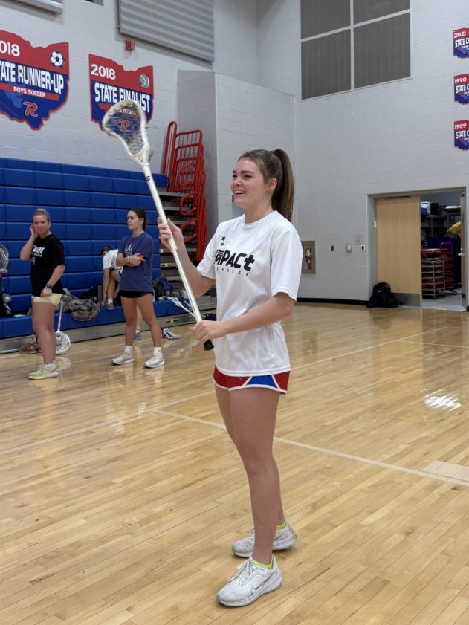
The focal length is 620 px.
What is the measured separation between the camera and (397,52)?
11.5 meters

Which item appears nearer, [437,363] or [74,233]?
[437,363]

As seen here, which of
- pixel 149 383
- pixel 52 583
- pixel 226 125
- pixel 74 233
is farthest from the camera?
pixel 226 125

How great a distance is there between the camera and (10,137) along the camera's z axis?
8981mm

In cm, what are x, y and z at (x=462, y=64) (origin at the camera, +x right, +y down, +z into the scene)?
(406, -441, 1067)

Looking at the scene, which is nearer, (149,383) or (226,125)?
(149,383)

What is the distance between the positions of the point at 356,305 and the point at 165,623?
10.7 metres

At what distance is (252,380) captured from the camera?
2.18 m

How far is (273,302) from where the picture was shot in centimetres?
208

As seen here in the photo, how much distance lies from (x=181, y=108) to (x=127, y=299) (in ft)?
21.1

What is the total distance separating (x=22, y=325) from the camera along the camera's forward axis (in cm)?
800

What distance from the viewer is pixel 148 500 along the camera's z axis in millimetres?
3230

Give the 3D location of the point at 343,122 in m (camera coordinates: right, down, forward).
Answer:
(2.23, -3.89, 12.37)

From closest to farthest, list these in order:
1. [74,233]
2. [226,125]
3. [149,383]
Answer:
1. [149,383]
2. [74,233]
3. [226,125]

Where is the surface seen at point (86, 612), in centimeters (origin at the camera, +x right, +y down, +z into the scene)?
(-52, 105, 227)

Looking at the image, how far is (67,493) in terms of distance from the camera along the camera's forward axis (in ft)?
11.0

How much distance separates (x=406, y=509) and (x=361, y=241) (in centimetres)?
978

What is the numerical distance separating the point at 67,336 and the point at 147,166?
5314 millimetres

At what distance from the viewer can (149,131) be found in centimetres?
1098

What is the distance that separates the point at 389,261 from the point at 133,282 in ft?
23.9

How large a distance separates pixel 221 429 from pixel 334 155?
944 centimetres

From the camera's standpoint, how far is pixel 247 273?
2.18 metres
